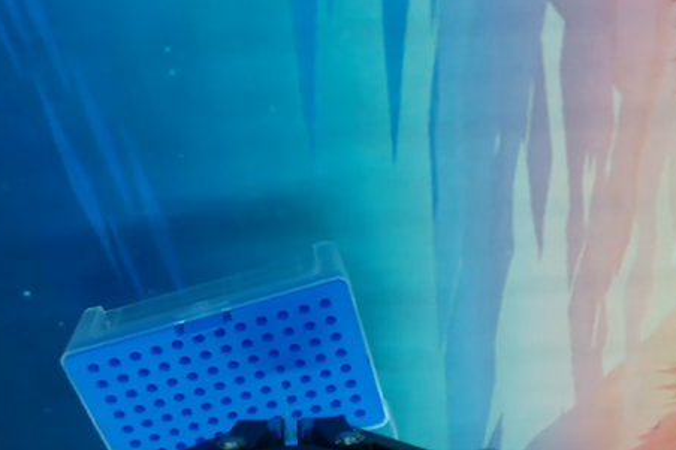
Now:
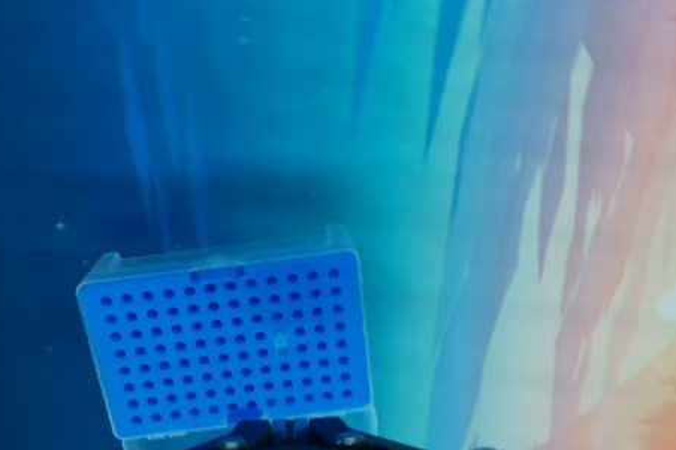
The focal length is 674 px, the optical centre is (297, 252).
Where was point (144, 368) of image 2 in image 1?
[146, 423]
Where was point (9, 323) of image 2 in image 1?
[6, 393]
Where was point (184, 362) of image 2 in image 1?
[186, 411]
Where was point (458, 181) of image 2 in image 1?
[435, 173]
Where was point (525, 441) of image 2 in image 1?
[551, 410]
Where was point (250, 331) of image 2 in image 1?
[248, 371]
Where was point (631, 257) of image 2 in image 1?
[637, 215]
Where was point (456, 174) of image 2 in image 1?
[432, 166]
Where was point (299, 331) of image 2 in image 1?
[300, 363]
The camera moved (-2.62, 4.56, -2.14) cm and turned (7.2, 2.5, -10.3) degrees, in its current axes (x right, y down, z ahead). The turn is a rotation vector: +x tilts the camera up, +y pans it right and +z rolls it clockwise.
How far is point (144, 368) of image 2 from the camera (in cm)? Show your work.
Same point in image 1: (146, 423)
Lens distortion: small
With the camera's turn undone = (146, 423) rotated by (-7.2, -2.5, 10.3) degrees = (71, 484)
Disparity in y = 484 - 368 = 116 px
Pixels from centre = 484 - 252 = 232 px
Depth = (focal length * move down - pixels from centre * move ahead) / disparity = (674 * 4.56 - 232 * (-2.14)) / 116 = (3073.44 - (-496.48)) / 116 = 3569.92 / 116 = 30.8 cm
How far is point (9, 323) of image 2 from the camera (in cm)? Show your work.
Same point in image 1: (6, 393)
Lens distortion: small
With the camera's turn undone = (6, 393) rotated by (-7.2, -2.5, 10.3) degrees = (-69, 427)
Disparity in y = 427 - 323 = 104 px
Pixels from centre = 427 - 252 = 175 px
Depth = (focal length * move down - pixels from centre * move ahead) / disparity = (674 * 4.56 - 175 * (-2.14)) / 104 = (3073.44 - (-374.5)) / 104 = 3447.94 / 104 = 33.2 cm
